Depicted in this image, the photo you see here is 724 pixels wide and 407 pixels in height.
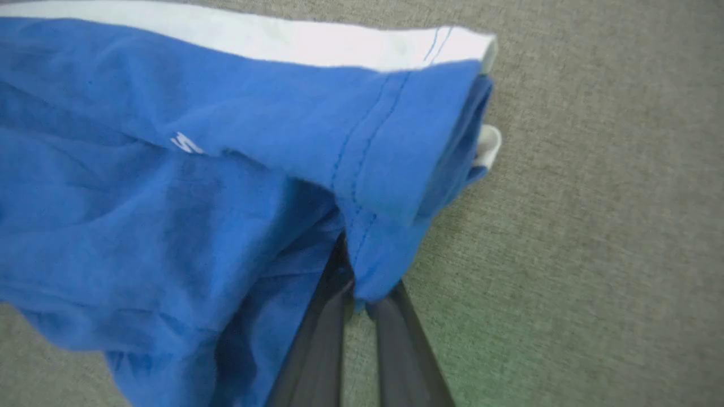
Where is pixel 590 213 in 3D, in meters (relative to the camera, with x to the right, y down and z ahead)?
(0.088, 0.004, 0.103)

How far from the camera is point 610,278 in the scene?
99mm

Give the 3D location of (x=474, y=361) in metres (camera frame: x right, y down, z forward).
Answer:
(0.040, 0.056, 0.097)

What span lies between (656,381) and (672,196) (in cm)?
7.0

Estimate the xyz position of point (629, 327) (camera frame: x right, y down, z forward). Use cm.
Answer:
(9.8, 4.6, 9.6)

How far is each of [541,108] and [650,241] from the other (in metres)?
0.07

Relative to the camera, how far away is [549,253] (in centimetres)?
10.1

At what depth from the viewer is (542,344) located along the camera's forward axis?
97 millimetres

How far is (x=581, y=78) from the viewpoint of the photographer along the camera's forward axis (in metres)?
0.12

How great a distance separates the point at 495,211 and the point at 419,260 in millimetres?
34

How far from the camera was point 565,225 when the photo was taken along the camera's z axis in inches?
4.04

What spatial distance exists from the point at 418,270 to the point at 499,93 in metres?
0.08

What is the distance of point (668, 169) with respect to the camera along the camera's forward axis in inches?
4.17

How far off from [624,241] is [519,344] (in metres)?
0.06

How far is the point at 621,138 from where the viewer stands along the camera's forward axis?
0.357ft

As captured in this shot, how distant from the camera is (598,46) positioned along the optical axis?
118 millimetres

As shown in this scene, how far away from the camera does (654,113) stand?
111mm

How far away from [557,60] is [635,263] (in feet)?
0.29
